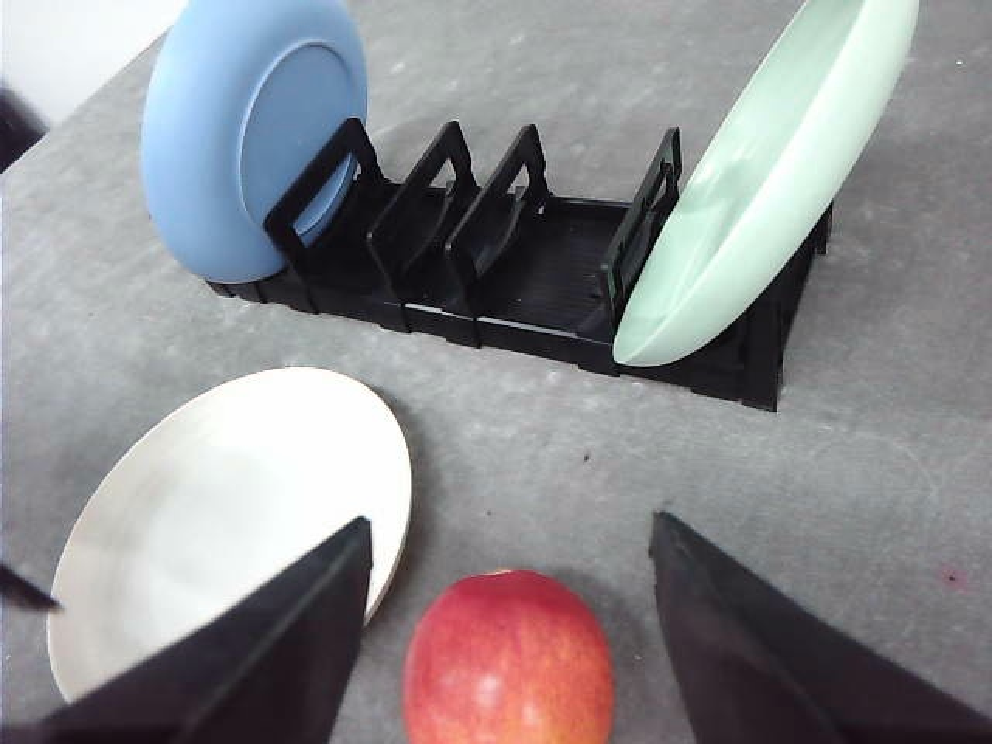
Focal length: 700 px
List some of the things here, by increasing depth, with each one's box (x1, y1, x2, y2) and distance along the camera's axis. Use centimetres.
light green plate: [614, 0, 919, 366]; 21.6 cm
blue plate: [141, 0, 367, 284]; 35.9 cm
white plate: [48, 369, 411, 701]; 41.0 cm
black dish rack: [211, 119, 832, 411]; 43.4 cm

